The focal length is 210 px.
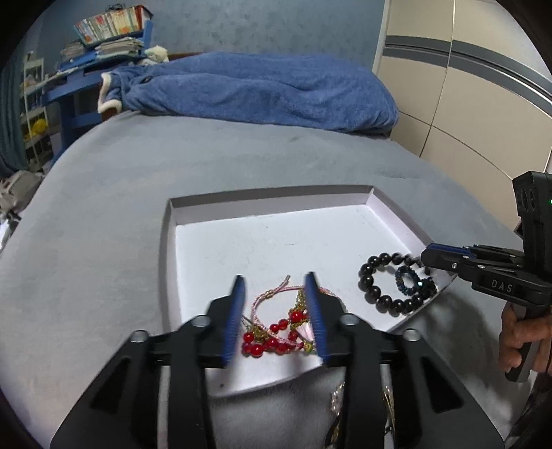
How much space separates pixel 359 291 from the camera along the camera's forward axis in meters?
0.194

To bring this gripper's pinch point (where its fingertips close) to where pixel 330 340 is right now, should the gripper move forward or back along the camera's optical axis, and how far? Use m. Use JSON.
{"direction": "back", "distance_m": 0.061}

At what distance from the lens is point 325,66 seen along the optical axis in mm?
856

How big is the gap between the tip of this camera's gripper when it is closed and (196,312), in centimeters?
7.5

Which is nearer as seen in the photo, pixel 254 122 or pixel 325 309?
pixel 325 309

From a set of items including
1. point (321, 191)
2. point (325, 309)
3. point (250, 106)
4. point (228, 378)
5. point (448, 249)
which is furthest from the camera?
point (250, 106)

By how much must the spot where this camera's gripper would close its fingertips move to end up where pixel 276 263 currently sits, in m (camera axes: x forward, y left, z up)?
(0.077, 0.000, 0.000)

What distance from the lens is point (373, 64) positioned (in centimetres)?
137.4

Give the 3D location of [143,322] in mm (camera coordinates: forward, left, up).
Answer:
(136, 108, -76)

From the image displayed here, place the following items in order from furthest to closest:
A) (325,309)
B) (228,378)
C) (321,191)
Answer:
(321,191)
(228,378)
(325,309)

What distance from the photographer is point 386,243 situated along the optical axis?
0.257 m

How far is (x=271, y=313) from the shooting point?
6.48 inches

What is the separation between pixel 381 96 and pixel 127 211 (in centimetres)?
108.6

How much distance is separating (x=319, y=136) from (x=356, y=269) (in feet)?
1.894

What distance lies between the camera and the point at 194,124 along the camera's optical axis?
0.606 metres

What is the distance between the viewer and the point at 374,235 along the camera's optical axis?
0.267 metres

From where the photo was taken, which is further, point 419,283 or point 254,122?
point 254,122

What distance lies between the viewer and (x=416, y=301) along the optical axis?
0.543 ft

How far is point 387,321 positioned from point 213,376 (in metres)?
0.158

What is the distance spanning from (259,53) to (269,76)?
0.725 metres

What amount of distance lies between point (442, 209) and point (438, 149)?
1.096 m

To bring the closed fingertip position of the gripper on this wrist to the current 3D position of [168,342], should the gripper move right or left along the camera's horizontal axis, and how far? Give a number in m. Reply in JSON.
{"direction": "left", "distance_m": 0.042}

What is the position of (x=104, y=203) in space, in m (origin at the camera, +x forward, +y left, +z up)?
(0.235, 0.251, 0.037)

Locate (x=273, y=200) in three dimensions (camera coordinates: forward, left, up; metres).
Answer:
(0.257, 0.003, 0.034)

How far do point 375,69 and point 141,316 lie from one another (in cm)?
225.1

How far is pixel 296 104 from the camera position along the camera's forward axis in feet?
2.599

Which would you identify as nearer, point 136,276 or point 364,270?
point 136,276
